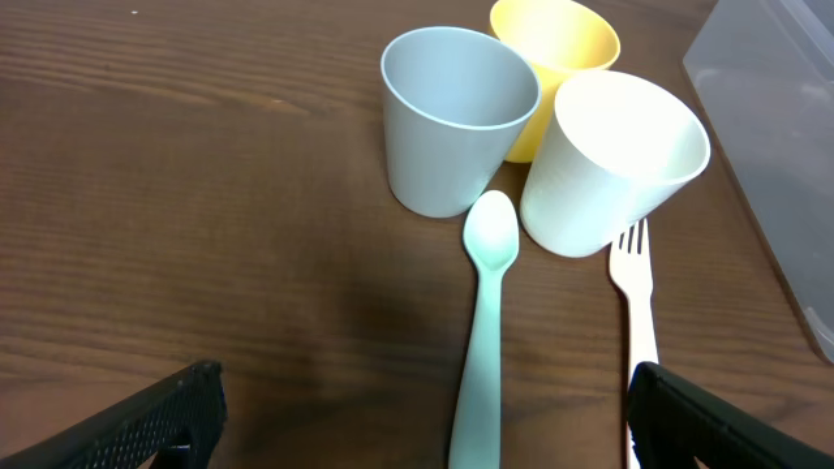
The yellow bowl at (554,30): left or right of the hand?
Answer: right
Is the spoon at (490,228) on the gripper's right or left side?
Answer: right
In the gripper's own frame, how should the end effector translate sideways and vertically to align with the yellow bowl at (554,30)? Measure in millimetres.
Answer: 85 millimetres to the right; 71 millimetres up
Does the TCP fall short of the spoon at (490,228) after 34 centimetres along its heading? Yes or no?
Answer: no
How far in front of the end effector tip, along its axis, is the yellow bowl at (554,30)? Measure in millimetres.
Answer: 223 millimetres
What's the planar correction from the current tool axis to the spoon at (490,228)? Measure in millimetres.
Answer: 42 millimetres to the right; 33 millimetres down
